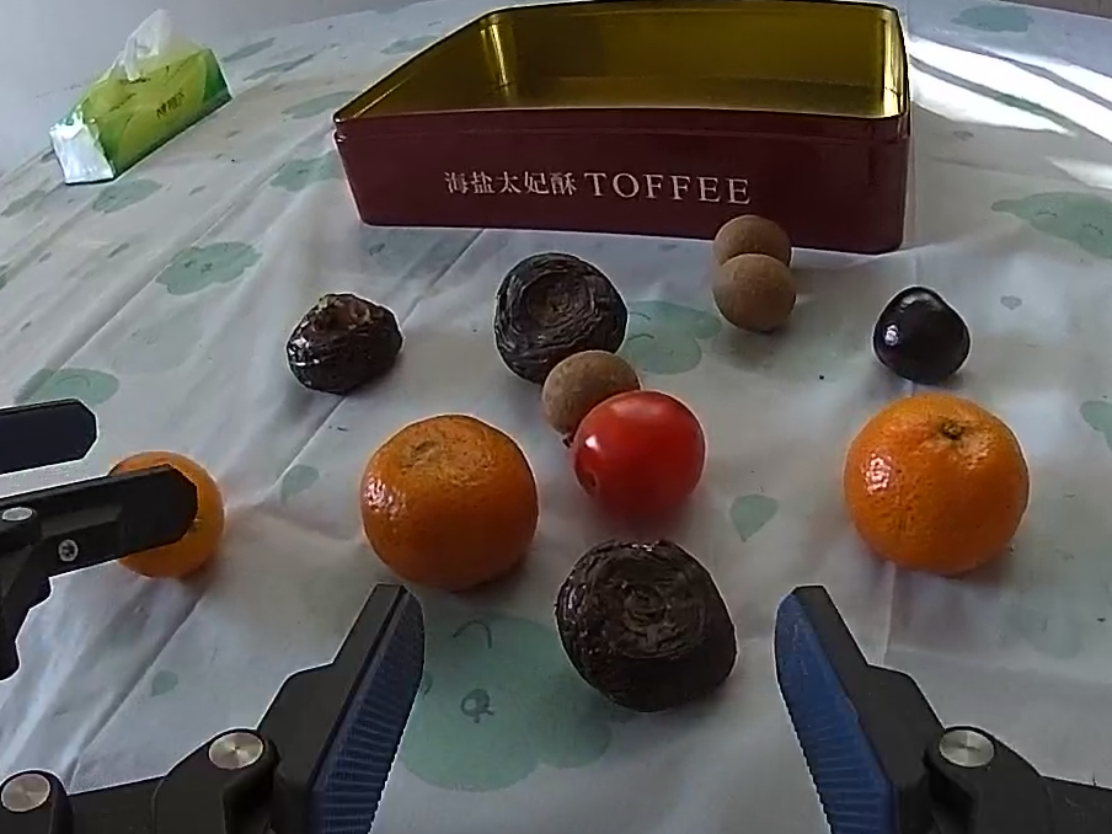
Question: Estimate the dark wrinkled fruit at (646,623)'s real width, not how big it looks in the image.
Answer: 3.2cm

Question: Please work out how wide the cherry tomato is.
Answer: 2.9cm

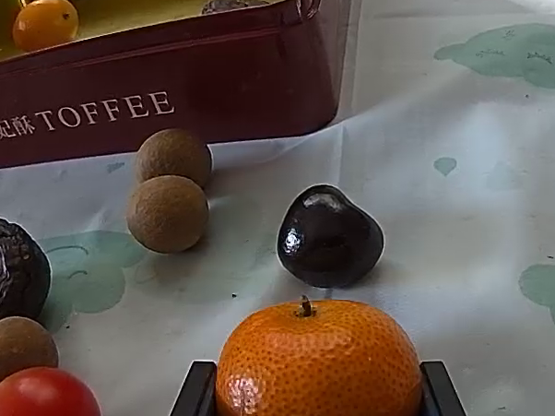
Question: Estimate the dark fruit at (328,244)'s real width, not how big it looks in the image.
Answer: 2.6cm

